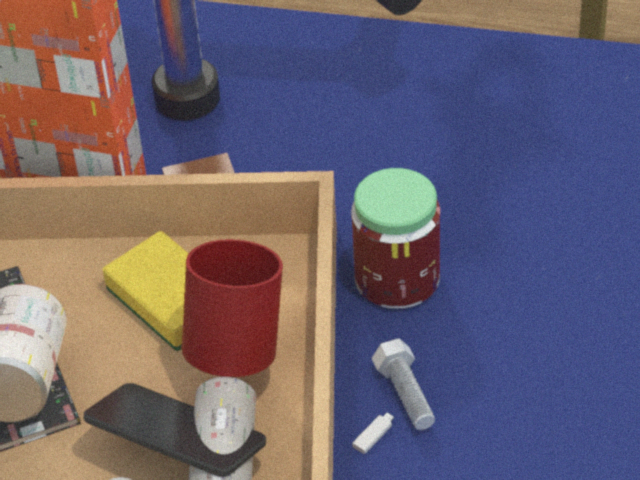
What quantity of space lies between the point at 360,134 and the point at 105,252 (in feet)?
0.973

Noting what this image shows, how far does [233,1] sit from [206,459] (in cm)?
196.6

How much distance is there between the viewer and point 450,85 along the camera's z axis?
72.69 inches

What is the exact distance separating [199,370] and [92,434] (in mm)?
115

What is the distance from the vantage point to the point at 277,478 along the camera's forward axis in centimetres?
150.4

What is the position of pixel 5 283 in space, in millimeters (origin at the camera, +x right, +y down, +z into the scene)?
(-300, 41, 1663)

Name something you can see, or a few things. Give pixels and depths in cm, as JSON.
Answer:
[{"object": "mug", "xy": [231, 314], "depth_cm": 148.6}, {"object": "bolt", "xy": [404, 381], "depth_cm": 154.3}]

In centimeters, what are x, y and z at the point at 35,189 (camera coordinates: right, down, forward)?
(-27.2, -4.8, 166.5)

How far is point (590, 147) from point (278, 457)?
0.491 meters

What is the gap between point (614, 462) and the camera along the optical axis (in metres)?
1.502

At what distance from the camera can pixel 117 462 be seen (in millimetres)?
1524

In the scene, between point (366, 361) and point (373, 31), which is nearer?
point (366, 361)

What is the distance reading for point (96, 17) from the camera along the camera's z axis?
5.088ft

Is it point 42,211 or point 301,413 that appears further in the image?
point 42,211

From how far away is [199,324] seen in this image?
4.926 feet

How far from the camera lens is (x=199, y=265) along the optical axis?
5.047 ft

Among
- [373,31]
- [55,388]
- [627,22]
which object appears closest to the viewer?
[55,388]

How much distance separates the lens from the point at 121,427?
1.482m
